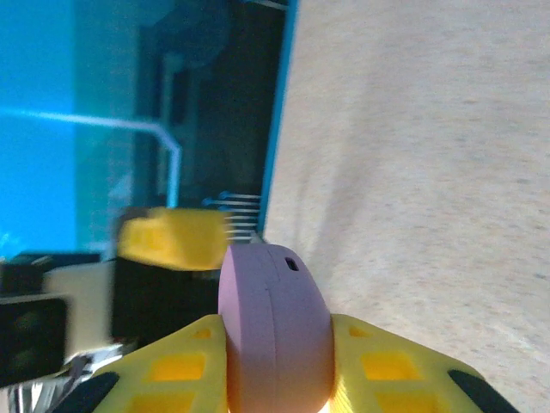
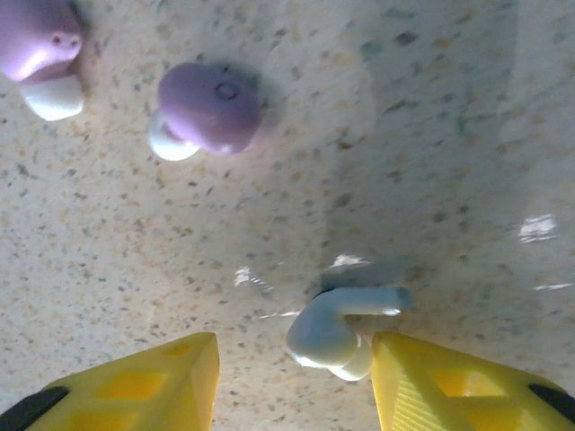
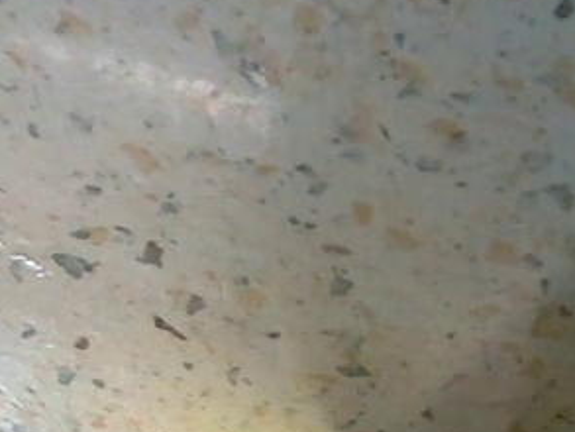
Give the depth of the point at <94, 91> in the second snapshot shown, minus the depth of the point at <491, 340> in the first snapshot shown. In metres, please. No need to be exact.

-0.20 m.

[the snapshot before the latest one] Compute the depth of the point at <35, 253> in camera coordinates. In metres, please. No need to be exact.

0.12 m.

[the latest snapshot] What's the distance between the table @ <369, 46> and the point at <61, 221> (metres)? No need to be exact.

0.04 m.

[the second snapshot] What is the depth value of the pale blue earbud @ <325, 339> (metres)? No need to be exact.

0.09 m.

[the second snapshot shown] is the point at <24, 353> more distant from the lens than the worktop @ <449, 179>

Yes.

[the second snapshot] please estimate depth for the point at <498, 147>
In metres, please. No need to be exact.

0.07 m.

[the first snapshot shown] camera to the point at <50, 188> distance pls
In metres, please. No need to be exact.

0.67 m.

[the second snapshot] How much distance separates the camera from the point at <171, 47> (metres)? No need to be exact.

0.08 m.

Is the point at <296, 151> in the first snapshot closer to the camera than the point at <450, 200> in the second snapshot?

No.

